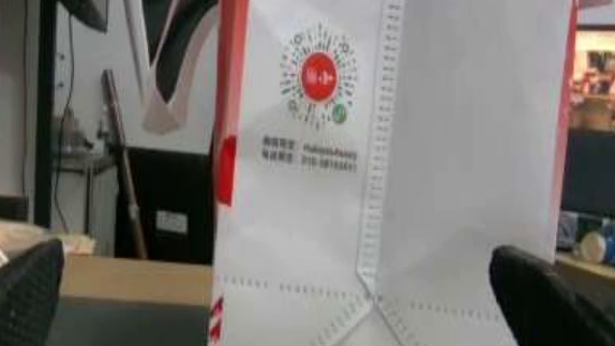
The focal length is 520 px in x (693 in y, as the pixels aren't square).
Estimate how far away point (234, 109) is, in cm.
29.0
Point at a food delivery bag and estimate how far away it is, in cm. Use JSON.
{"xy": [389, 221], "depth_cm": 29.2}
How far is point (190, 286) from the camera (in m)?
0.73
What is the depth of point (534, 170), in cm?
27.0
